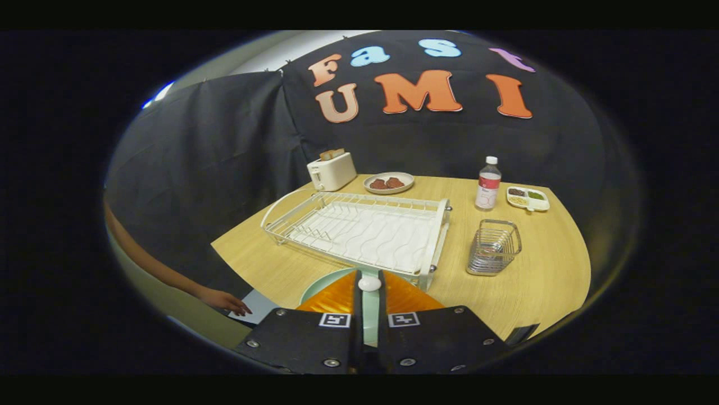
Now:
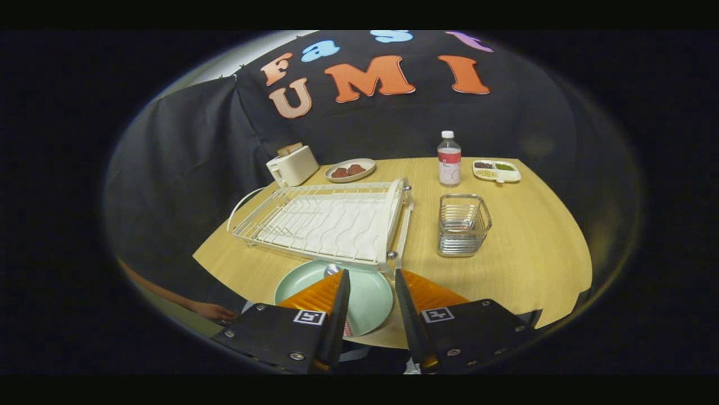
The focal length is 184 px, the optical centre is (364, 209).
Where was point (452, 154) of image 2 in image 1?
[492, 180]
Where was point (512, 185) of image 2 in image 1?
[540, 214]
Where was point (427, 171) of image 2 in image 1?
[463, 192]
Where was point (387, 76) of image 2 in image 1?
[436, 92]
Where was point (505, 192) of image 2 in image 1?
[533, 220]
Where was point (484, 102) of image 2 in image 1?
[525, 127]
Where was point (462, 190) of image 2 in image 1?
[497, 216]
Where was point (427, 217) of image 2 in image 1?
[460, 237]
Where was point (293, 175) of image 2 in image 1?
[332, 180]
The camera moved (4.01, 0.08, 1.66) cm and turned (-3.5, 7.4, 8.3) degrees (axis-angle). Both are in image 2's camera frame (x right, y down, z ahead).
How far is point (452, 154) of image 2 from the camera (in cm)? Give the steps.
Same point in image 1: (492, 180)
Lens distortion: too large to triangulate
Estimated depth ≈ 38.6 cm
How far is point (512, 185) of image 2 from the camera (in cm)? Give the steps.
Same point in image 1: (540, 214)
Lens distortion: too large to triangulate
Estimated depth ≈ 38.3 cm
